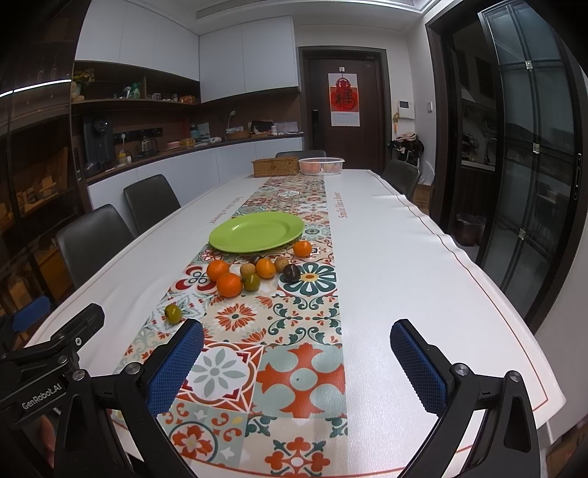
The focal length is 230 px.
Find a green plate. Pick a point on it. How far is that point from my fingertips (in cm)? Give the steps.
Where the fingertips would meet: at (299, 315), depth ~ 12.9 cm
Green plate: at (258, 231), depth ~ 53.9 cm
Forward = object depth - fingertip depth = 53.9 - 12.9 = 41.0 cm
Right of the fingertips ~ -9.6 cm
Down from the fingertips ~ -8.9 cm
Total distance = sqrt(forward**2 + right**2 + down**2) = sqrt(41.0**2 + (-9.6)**2 + (-8.9)**2) = 43.0 cm
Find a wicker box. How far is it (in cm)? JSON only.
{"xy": [286, 165], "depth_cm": 121.3}
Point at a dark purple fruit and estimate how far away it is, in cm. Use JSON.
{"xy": [290, 274], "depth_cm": 35.3}
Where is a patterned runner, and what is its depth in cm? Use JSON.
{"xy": [260, 402], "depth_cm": 18.7}
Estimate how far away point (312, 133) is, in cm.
233.3
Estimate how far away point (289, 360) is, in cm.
23.1
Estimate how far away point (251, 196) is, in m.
0.88
